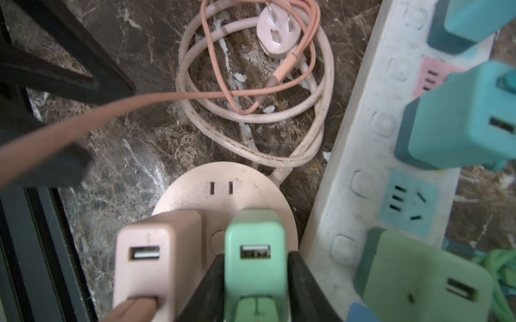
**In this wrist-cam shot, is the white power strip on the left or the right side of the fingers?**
right

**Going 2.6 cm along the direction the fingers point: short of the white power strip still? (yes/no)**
yes

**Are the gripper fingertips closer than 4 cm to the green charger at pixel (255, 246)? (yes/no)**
yes

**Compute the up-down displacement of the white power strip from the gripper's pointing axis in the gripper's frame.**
3.0 cm up

